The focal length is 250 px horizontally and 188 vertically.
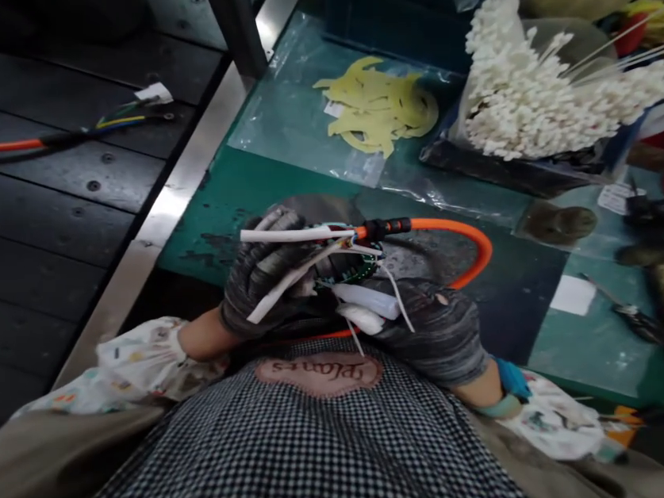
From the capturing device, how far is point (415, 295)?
0.196 m

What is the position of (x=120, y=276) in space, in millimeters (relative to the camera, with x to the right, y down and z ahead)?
(-278, 48, 310)

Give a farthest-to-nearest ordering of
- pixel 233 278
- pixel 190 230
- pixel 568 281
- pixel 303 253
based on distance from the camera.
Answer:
pixel 568 281
pixel 190 230
pixel 233 278
pixel 303 253

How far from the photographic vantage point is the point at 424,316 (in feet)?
0.611

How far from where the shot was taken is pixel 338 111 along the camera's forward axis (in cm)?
34.3

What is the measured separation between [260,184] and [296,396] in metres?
0.306

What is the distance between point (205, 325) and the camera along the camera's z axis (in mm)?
241

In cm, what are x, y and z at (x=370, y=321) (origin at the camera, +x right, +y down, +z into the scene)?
(3.3, 8.2, 20.7)

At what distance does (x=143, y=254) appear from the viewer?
31.2 cm

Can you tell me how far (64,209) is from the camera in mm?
318

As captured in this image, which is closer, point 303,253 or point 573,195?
point 303,253

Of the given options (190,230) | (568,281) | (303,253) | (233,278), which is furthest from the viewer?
(568,281)

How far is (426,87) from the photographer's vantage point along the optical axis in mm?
357

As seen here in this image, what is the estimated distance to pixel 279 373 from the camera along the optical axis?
0.716ft

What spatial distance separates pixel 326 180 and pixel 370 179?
56 millimetres

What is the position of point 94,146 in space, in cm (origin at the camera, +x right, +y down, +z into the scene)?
(-30.9, -17.6, 31.9)

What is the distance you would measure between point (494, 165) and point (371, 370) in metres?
0.333

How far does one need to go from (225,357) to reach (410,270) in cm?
27.5

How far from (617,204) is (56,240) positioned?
2.501 ft

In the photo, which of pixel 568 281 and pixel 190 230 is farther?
pixel 568 281

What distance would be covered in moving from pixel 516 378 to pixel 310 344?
208mm

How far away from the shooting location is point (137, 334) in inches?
9.68

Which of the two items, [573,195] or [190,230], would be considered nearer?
[190,230]
